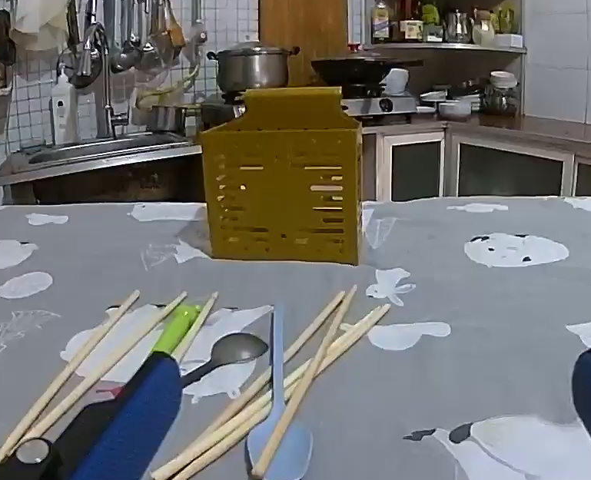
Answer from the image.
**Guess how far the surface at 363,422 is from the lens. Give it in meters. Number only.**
0.25

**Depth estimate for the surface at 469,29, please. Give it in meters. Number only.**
1.86

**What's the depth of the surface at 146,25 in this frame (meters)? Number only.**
1.57

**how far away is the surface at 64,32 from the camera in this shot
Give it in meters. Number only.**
1.39

